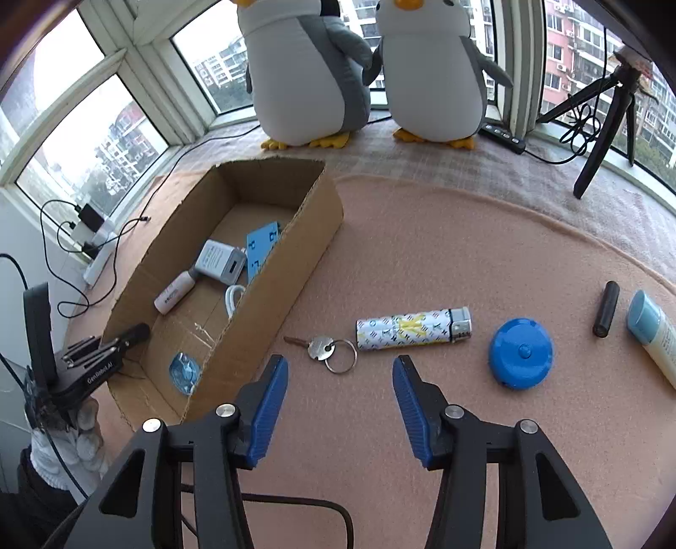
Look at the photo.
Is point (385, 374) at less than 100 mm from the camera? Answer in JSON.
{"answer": false}
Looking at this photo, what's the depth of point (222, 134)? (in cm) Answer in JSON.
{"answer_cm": 48.1}
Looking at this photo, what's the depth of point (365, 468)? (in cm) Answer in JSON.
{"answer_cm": 14.7}
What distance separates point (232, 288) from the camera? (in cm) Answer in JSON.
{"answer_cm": 21.8}
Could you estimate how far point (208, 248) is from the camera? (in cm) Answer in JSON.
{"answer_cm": 24.0}
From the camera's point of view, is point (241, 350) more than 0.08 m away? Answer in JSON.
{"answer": true}
